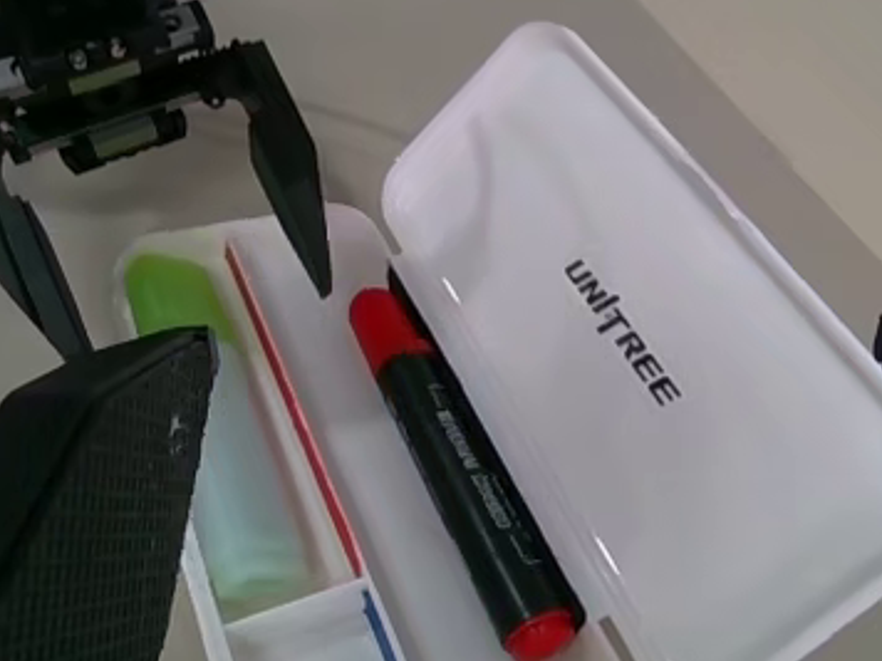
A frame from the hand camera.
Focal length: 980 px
**What distance is the marker at pixel (526,595) from the camera at (centimeters)? A rough figure will do. Tell me briefly.**
The marker at pixel (526,595) sits 24 cm from the camera.

**What width must the gripper clear to close on the lid at pixel (697,434) (centimeters)? A rough figure will do. Tell me briefly.**
The width across the lid at pixel (697,434) works out to 9 cm.

**What width must the gripper clear to close on the marker at pixel (526,595) (centimeters)? A rough figure will do. Tell me briefly.**
From the image, the width of the marker at pixel (526,595) is estimated at 2 cm.

